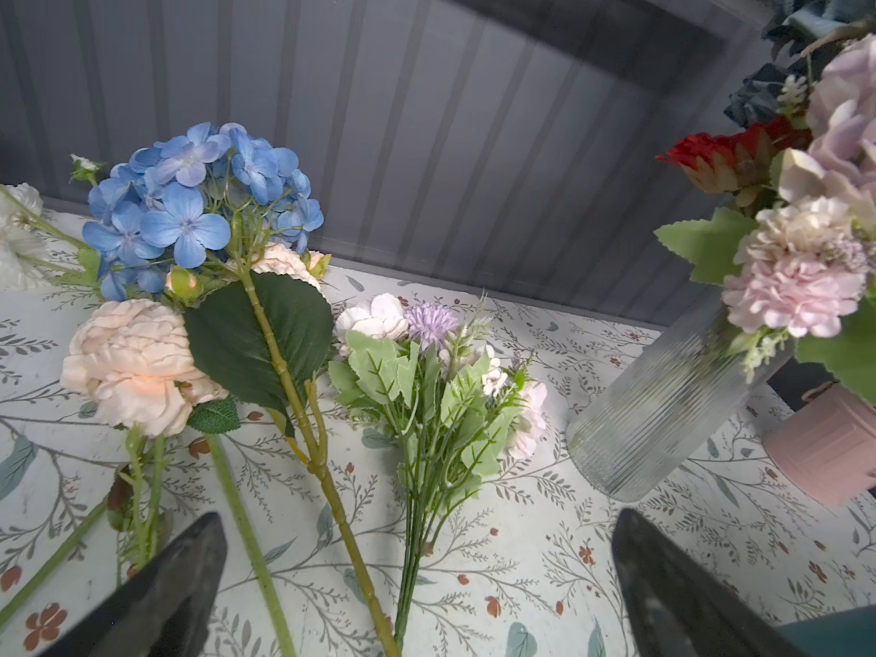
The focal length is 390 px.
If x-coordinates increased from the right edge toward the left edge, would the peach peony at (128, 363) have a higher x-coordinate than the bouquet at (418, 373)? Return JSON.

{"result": "yes"}

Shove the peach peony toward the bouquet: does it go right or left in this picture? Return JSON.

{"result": "right"}

